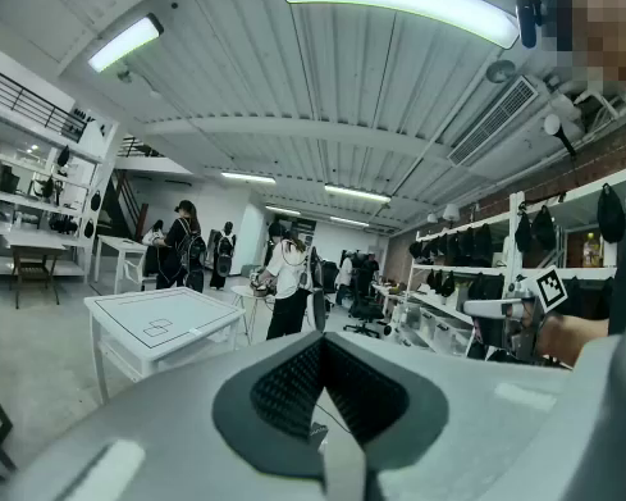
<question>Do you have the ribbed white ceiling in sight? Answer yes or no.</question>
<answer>yes</answer>
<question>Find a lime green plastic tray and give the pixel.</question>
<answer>No lime green plastic tray in view, so I can't say.</answer>
